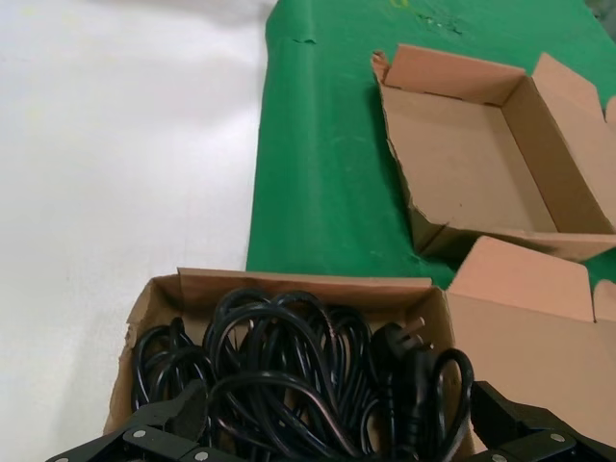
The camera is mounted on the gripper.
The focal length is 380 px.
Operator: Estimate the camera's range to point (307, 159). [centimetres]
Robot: Roughly 35.6 cm.
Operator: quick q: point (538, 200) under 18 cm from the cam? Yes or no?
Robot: no
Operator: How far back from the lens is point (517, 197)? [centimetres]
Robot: Maybe 41.9 cm.
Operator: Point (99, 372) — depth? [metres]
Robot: Approximately 0.251 m.
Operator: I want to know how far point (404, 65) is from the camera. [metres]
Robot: Point (404, 65) sits about 0.448 m away.
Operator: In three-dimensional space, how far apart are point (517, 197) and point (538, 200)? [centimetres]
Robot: roughly 2.8 cm
